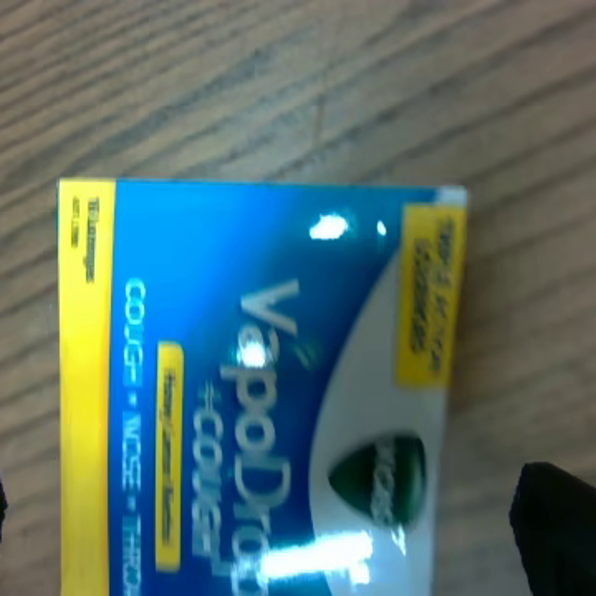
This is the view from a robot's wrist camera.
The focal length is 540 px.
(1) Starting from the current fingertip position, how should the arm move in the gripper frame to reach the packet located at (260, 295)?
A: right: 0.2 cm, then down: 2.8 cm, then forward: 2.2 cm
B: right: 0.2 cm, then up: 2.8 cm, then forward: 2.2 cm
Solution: B
